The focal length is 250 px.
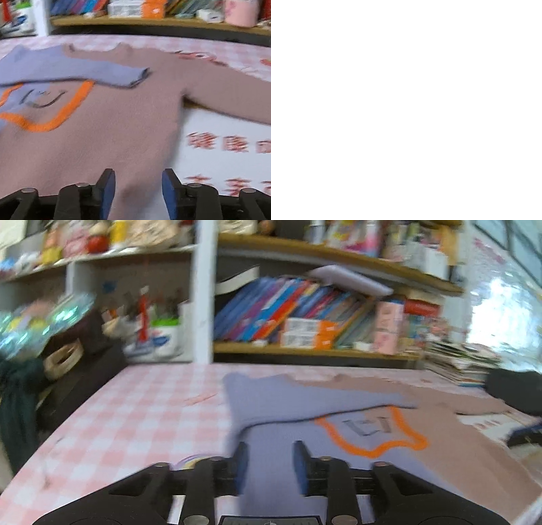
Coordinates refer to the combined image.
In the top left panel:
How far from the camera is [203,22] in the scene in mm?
577

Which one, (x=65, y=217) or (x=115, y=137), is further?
(x=115, y=137)

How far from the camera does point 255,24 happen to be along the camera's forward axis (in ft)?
1.788

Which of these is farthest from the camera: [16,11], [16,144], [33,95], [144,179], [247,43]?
[16,11]

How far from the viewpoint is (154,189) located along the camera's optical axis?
196mm

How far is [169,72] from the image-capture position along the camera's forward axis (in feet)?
1.245

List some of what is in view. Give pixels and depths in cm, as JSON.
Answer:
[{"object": "sweater", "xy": [95, 147], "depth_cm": 23.5}, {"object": "pink checked desk", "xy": [261, 127], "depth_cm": 26.6}]

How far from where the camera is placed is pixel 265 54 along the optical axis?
49.0cm

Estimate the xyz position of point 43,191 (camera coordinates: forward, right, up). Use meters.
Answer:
(0.184, -0.075, -0.065)

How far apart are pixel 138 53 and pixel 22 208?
40.3 cm

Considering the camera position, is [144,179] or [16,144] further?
[16,144]

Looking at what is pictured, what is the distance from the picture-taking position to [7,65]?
444 millimetres

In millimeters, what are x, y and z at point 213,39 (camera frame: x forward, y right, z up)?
(614, 204, 187)

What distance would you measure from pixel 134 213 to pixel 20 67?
362mm

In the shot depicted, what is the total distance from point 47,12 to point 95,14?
14.7 centimetres

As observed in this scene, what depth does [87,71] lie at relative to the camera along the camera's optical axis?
376mm

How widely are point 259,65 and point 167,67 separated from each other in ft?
0.642

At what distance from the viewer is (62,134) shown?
0.255m
